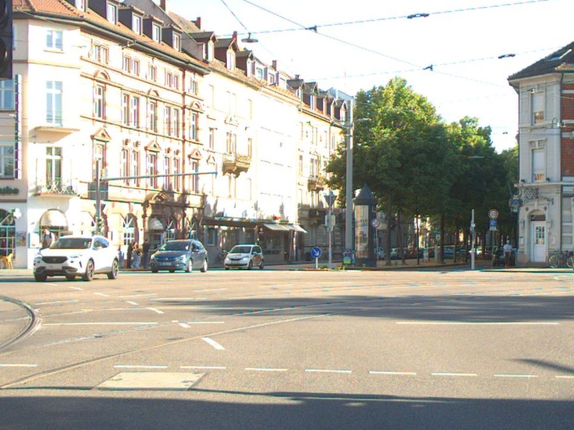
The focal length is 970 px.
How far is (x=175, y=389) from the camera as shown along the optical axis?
29.7ft

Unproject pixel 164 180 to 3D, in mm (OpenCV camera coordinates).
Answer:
(-8882, -2429, 71644)

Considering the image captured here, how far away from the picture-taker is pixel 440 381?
10.0 meters

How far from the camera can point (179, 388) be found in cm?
917

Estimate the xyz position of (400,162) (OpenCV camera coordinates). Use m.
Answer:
(7.85, -3.46, 66.70)

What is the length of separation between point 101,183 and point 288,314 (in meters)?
42.4

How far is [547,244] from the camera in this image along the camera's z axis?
2251 inches

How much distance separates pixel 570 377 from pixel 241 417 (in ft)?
13.6

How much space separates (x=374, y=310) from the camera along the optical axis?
19.0 metres

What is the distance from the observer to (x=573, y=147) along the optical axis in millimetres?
56882

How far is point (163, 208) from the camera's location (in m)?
70.4

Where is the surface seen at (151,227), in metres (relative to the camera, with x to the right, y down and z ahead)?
(-9.49, 0.86, 68.91)

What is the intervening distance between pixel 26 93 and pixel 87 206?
7436 millimetres

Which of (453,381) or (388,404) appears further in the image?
(453,381)

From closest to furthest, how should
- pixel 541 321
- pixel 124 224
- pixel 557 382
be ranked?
pixel 557 382 → pixel 541 321 → pixel 124 224

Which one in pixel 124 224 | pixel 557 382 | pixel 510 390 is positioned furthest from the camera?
pixel 124 224

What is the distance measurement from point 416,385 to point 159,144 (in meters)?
61.7

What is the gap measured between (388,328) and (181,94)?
196 feet

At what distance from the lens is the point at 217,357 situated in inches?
462

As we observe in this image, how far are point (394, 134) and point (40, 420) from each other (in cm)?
6139

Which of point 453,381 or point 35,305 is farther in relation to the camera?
point 35,305

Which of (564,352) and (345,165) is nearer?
(564,352)

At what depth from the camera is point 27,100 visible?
58.6 metres
